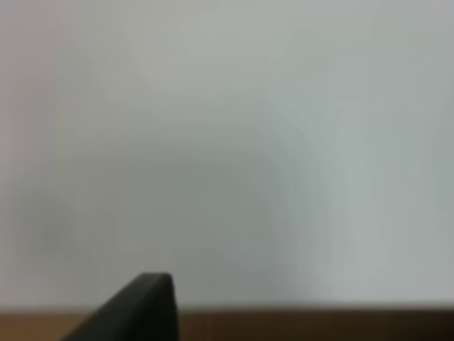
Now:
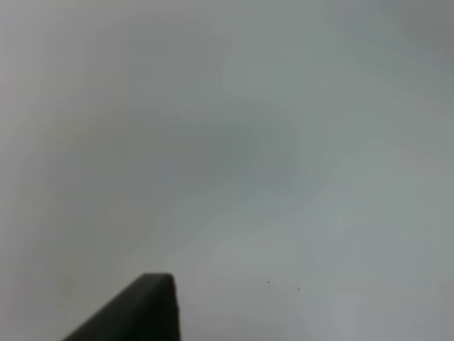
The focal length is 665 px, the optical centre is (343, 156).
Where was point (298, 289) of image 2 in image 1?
[297, 110]
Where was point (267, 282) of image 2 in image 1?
[262, 101]
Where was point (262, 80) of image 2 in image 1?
out of view
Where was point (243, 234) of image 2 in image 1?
[231, 42]
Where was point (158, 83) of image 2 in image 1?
out of view
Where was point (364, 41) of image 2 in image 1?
out of view
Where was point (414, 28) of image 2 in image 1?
out of view
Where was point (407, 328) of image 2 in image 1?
[420, 155]
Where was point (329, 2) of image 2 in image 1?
out of view
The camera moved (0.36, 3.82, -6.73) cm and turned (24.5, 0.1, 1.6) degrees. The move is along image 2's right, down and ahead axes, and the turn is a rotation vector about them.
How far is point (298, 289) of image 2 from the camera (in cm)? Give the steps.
In image 1: (297, 110)
Lens distortion: small
Without the rotation = (297, 110) rotated by (-24.5, -0.1, -1.6) degrees = (296, 407)
Disparity in y = 407 − 289 = 118 px
Pixels from centre = 407 − 156 = 251 px
Depth = (focal length × move down − pixels from centre × move ahead) ÷ disparity = (665 × 3.82 − 251 × (-6.73)) ÷ 118 = (2540.3 − (-1689.23)) ÷ 118 = 4229.53 ÷ 118 = 35.8 cm
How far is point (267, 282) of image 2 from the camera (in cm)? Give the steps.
In image 1: (262, 101)
Lens distortion: small
Without the rotation = (262, 101) rotated by (-24.5, -0.1, -1.6) degrees = (259, 398)
Disparity in y = 398 − 282 = 116 px
Pixels from centre = 398 − 156 = 242 px
Depth = (focal length × move down − pixels from centre × move ahead) ÷ disparity = (665 × 3.82 − 242 × (-6.73)) ÷ 116 = (2540.3 − (-1628.66)) ÷ 116 = 4168.96 ÷ 116 = 35.9 cm
